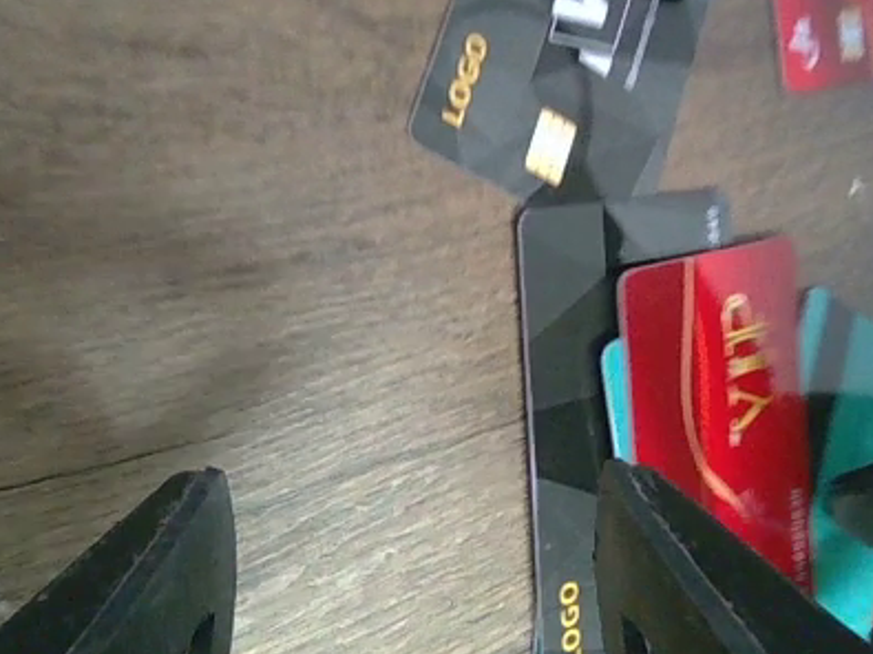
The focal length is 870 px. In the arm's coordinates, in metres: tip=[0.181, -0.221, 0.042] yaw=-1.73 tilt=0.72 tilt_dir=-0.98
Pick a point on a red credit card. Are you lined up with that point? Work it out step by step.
Red credit card: pixel (708, 319)
Going straight down, the gripper lands at: (291, 456)
Gap right in the image ≈ 0.087 m
Gap up in the image ≈ 0.014 m
Image right, in the arm's axes = (cos(yaw), sin(yaw)) = (cos(-1.73), sin(-1.73)) = (-0.159, -0.987)
Image up, in the arm's axes = (-sin(yaw), cos(yaw)) = (0.987, -0.159)
Move = gap right × image right + gap up × image up = 0.087 × (-0.159, -0.987) + 0.014 × (0.987, -0.159) = (0.000, -0.088) m
New position = tip + move = (0.181, -0.221) + (0.000, -0.088) = (0.181, -0.309) m
Distance to move = √(0.000² + (-0.088)²) = 0.088 m
Lined up (within 0.02 m)? 0.088 ≥ 0.02, so no
